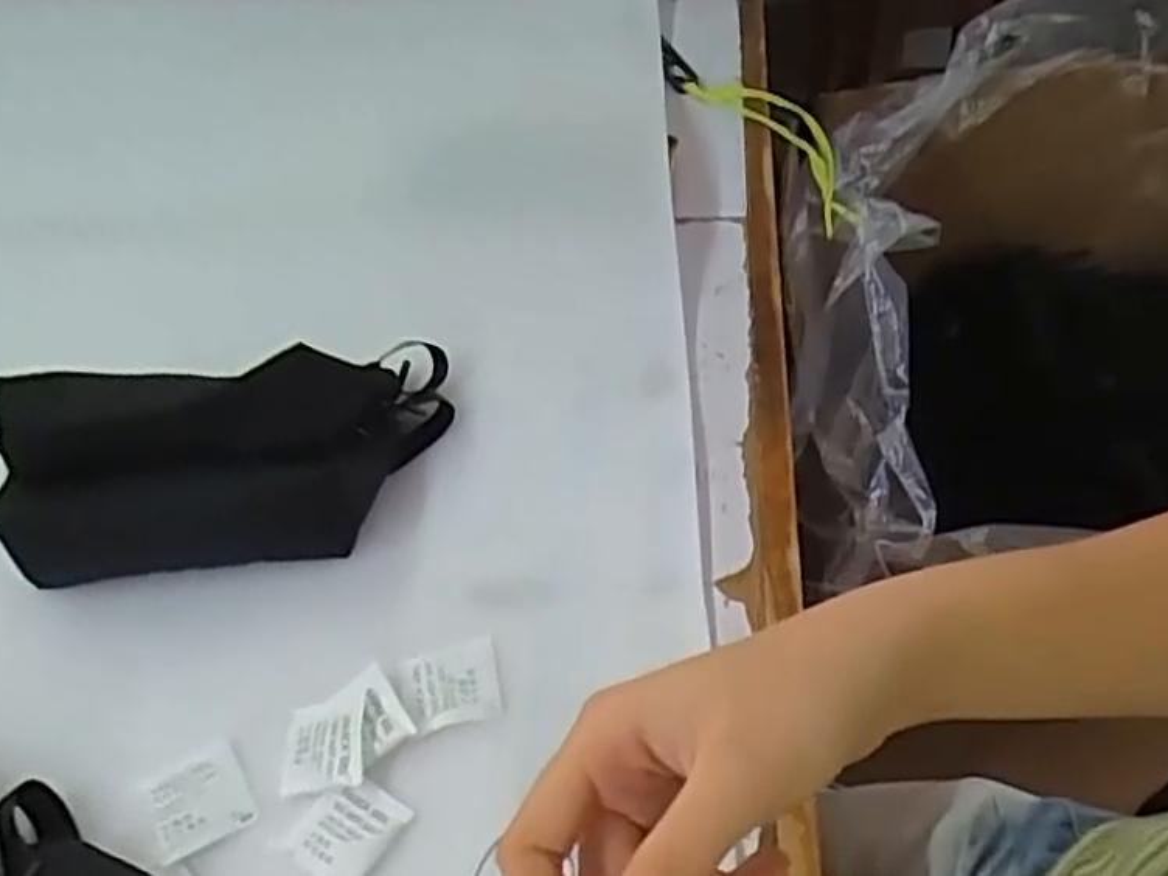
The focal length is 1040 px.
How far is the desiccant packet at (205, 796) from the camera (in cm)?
43.8
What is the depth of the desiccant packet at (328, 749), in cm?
44.8
